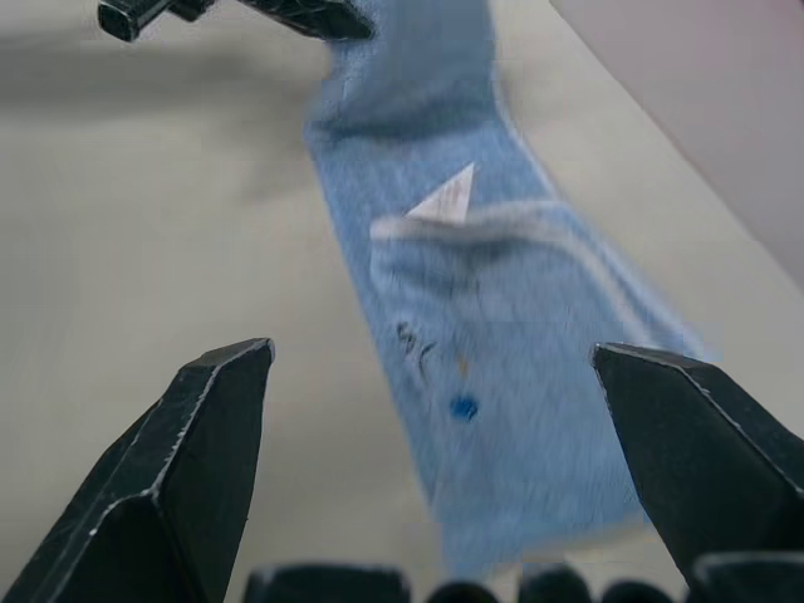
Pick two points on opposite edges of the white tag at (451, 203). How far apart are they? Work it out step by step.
True size ≈ 2.2 cm
Edge pixels: (439, 188), (464, 220)
Apparent size = √((464 - 439)² + (220 - 188)²) = 41 px
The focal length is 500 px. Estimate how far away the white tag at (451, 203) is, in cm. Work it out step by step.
Distance = focal length × true size / apparent size = 500 × 2.2 / 41 = 26.8 cm
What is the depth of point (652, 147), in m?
0.29
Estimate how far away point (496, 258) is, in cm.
24.1
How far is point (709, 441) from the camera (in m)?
0.07
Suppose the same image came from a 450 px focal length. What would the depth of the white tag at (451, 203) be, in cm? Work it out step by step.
Distance = focal length × true size / apparent size = 450 × 2.2 / 41 = 24.1 cm
